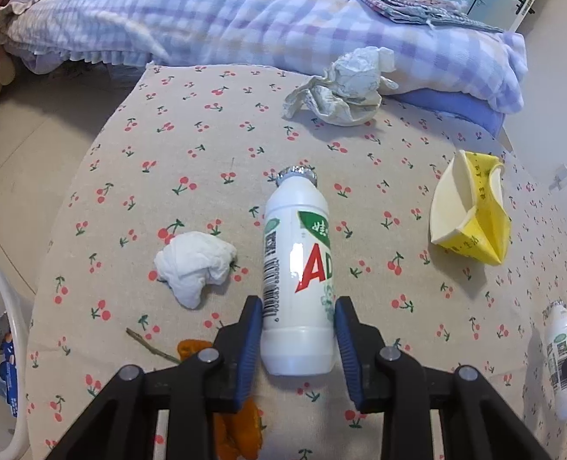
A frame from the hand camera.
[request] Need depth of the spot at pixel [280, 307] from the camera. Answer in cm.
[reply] 10.7 centimeters.
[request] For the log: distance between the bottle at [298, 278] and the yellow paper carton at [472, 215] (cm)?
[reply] 14.5 centimeters.
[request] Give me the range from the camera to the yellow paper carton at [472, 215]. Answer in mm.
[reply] 162 millimeters.
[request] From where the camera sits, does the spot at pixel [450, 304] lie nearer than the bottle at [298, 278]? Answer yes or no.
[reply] No.
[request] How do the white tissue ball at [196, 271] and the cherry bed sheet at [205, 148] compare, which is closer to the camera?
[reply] The white tissue ball.
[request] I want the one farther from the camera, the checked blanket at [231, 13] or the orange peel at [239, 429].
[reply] The checked blanket.
